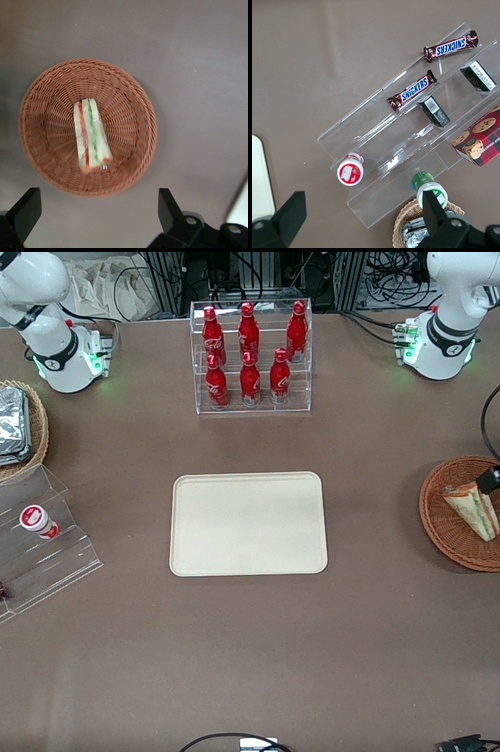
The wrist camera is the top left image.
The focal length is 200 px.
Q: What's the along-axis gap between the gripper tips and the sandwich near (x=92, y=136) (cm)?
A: 21.5
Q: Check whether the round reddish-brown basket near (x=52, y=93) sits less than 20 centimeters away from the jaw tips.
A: no
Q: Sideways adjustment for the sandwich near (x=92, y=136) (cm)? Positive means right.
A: -3.1
